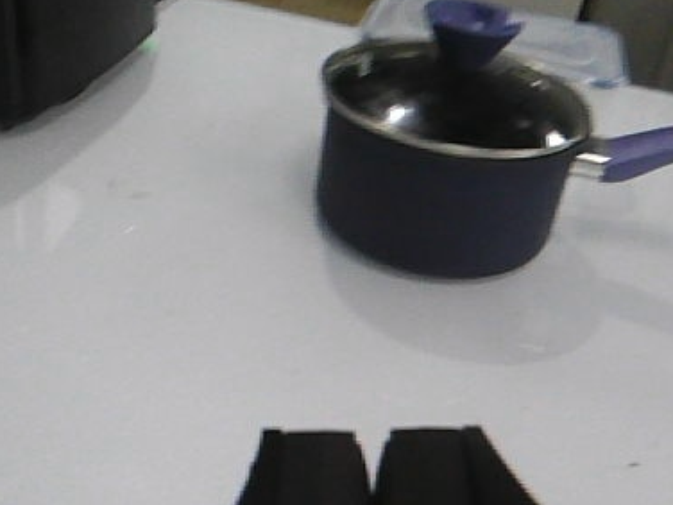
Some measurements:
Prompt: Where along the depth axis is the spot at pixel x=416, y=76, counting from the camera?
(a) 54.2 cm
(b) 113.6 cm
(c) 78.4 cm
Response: a

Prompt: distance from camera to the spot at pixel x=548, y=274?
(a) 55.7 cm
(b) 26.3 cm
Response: a

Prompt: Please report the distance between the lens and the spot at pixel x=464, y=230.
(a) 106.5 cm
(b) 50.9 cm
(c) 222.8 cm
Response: b

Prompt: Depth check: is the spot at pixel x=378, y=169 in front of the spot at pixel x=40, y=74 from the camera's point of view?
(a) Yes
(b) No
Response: a

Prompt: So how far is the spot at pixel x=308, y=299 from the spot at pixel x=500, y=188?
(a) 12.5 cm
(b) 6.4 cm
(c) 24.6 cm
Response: a

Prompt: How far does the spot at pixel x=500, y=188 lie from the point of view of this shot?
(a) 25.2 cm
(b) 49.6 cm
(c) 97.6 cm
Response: b

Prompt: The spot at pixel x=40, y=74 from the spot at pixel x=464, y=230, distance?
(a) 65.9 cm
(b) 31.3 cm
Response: b

